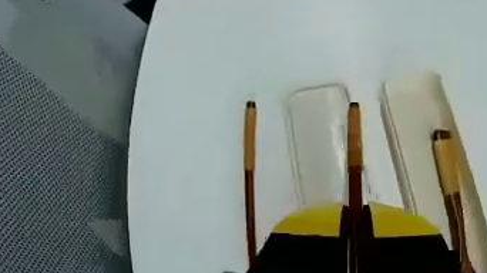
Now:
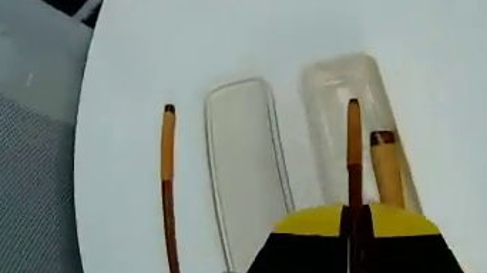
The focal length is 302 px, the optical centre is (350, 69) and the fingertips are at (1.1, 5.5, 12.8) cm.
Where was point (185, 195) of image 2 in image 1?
[266, 185]
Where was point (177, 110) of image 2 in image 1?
[257, 107]
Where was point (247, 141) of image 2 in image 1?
[329, 139]
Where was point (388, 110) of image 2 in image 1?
[451, 123]
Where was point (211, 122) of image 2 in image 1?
[292, 121]
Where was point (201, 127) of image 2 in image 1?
[282, 124]
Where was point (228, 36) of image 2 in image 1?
[305, 46]
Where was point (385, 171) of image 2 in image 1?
[446, 177]
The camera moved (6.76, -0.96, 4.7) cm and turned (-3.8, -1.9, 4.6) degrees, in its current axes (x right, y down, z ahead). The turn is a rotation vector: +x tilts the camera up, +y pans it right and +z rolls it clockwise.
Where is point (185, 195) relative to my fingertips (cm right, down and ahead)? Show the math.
Match in image 1: (266, 185)
Lens distortion: too large to triangulate
Estimated depth: about 17.9 cm
Right of the camera: about -11.8 cm
Down from the camera: about 9.0 cm
Offset = (right, down, depth) - fingertips = (-11.8, 9.0, 17.9) - (1.1, 5.5, 12.8) = (-12.9, 3.5, 5.1) cm
Between the fingers? no
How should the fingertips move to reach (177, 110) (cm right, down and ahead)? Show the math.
Match in image 1: (257, 107)
Lens distortion: too large to triangulate
Estimated depth: about 21.1 cm
Right of the camera: about -13.8 cm
Down from the camera: about 3.3 cm
Offset = (right, down, depth) - fingertips = (-13.8, 3.3, 21.1) - (1.1, 5.5, 12.8) = (-14.9, -2.2, 8.3) cm
Between the fingers? no
